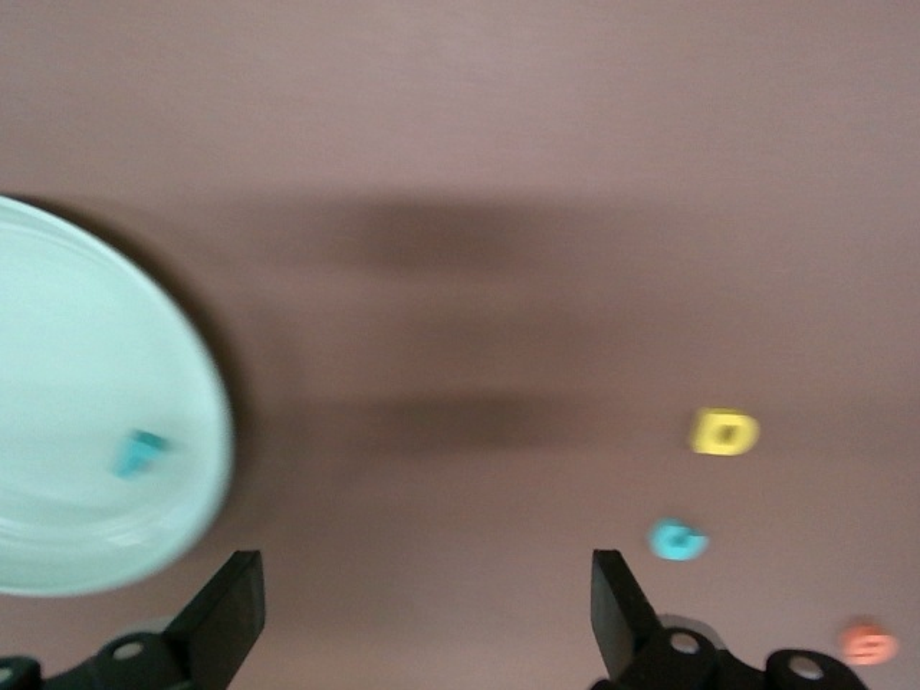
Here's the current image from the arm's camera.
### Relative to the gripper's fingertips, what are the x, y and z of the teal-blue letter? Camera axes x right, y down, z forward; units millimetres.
(-146, -13, 102)

